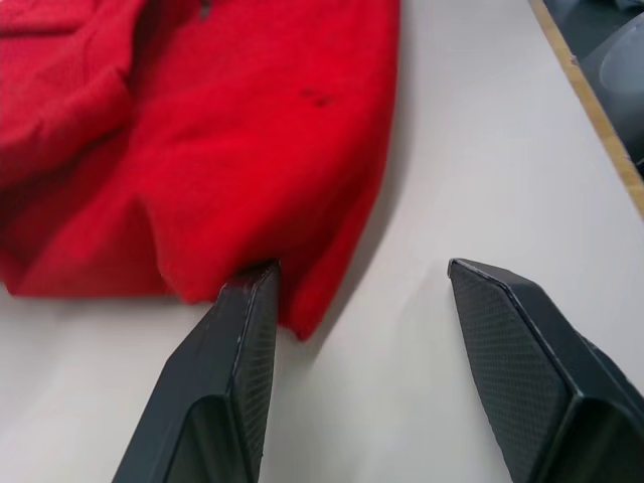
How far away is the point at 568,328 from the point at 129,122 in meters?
0.128

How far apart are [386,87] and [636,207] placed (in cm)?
7.6

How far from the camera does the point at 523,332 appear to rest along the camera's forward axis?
0.065 metres

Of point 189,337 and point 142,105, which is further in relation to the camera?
point 142,105

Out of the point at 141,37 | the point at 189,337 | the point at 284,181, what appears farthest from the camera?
the point at 141,37

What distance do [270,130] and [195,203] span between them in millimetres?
33

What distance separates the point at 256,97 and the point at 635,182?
112mm

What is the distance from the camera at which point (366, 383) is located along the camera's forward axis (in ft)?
0.307

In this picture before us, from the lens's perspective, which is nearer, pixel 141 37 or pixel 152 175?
pixel 152 175

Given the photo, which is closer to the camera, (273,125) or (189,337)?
(189,337)

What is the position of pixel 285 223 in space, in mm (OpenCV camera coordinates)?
(-8, -4, 91)

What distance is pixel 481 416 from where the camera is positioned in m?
0.085

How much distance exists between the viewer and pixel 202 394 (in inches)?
2.22

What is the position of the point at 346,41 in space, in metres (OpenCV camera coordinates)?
(0.009, -0.068, 0.136)

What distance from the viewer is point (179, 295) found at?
0.091m

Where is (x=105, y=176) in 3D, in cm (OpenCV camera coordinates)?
(-6.1, -1.8, 11.2)

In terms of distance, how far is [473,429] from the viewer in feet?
0.276

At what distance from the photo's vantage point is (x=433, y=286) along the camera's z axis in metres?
0.103

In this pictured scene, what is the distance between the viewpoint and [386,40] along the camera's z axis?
0.133 metres

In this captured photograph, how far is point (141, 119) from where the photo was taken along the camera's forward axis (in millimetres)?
125

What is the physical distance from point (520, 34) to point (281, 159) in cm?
11.6

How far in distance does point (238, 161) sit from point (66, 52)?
84mm

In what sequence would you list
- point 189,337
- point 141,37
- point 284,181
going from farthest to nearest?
1. point 141,37
2. point 284,181
3. point 189,337
